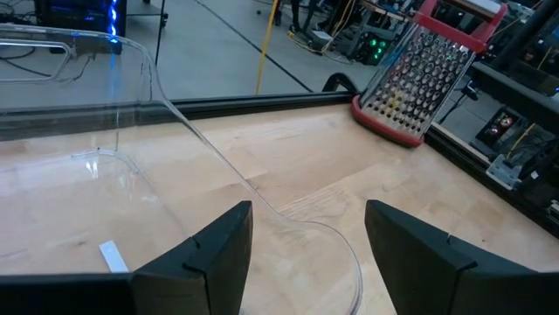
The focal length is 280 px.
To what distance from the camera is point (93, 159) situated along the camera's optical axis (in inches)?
10.06

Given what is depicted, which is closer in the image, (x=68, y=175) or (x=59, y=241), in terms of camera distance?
(x=59, y=241)

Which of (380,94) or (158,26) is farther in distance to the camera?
(158,26)

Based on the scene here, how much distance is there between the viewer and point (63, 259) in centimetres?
18.5

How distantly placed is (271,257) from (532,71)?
105.1 cm

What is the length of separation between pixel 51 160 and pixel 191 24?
3456 millimetres

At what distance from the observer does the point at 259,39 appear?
364.3cm

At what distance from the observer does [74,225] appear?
0.673ft

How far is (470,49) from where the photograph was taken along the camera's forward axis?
0.440 metres

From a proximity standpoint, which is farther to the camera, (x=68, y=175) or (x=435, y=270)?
(x=68, y=175)

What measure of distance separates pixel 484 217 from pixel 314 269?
346 mm

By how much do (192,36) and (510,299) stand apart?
3.322 m

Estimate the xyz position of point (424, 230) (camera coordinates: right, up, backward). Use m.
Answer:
(0.039, -0.019, -0.077)

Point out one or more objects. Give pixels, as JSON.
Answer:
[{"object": "clear plastic container", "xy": [104, 131]}]

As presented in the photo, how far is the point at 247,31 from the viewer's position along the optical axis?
3.726m

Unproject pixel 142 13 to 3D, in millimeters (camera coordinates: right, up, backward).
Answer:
(-1272, 1342, -2567)

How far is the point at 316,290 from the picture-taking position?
0.780 feet

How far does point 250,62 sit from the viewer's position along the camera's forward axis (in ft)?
9.739
